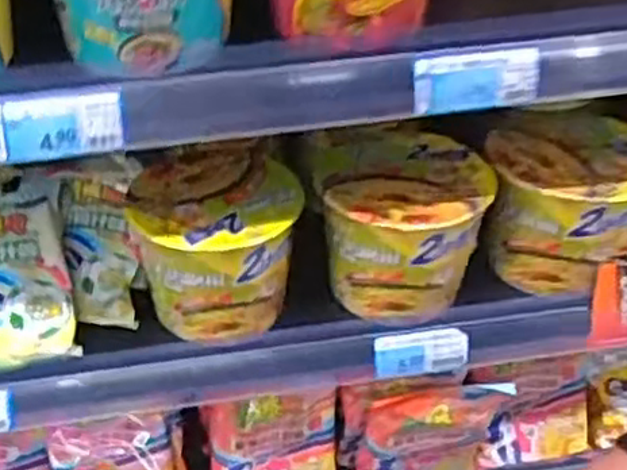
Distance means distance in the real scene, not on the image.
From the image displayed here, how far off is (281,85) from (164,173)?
6.90 inches

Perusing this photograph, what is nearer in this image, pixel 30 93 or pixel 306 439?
pixel 30 93

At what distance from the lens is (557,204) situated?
2.308ft

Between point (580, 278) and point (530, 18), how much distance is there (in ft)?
0.82

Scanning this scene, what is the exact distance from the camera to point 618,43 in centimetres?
61.8

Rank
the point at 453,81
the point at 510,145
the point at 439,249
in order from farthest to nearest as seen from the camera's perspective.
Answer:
the point at 510,145 > the point at 439,249 > the point at 453,81

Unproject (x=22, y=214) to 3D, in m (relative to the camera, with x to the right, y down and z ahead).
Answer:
(-0.242, -0.018, 0.705)

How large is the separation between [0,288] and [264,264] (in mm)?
214

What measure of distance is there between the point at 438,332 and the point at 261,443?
0.663 feet

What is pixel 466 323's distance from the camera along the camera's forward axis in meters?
0.74

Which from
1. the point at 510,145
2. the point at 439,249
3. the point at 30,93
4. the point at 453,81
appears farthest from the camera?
the point at 510,145

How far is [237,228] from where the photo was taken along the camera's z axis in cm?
64.8

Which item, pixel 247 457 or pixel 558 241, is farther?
pixel 247 457

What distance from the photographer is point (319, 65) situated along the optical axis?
1.866ft

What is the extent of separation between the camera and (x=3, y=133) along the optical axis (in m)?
0.53

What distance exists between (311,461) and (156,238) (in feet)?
1.01

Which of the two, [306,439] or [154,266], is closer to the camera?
[154,266]

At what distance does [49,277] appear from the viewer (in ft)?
2.28

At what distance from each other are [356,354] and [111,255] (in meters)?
0.22

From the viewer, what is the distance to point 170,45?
0.53 metres

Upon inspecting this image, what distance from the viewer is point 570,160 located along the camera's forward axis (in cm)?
74.1

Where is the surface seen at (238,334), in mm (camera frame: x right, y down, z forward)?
(-61, 80, 702)

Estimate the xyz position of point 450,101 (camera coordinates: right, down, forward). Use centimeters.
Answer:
(8.8, -8.7, 59.3)
